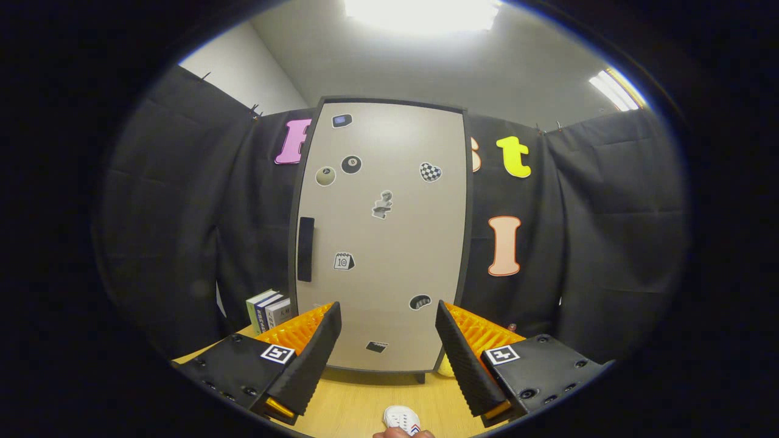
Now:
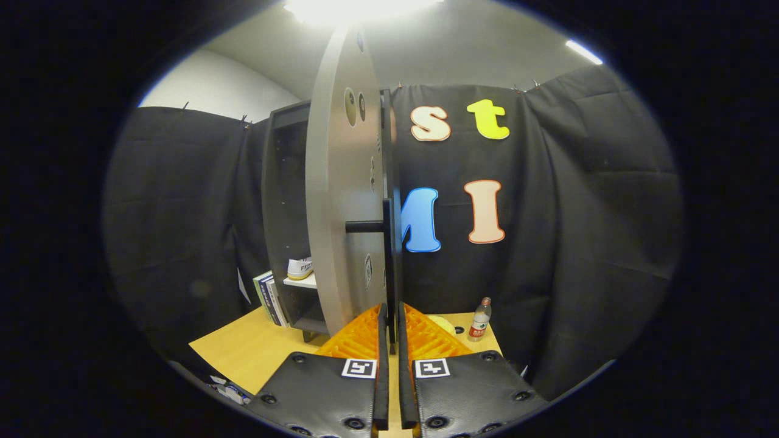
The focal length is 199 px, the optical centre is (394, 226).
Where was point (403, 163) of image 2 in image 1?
hidden
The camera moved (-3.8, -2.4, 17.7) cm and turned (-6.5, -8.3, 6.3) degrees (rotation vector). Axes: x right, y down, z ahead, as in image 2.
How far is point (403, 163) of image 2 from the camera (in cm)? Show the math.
Match in image 1: hidden, so can't triangulate
Estimated depth ≈ 86.2 cm
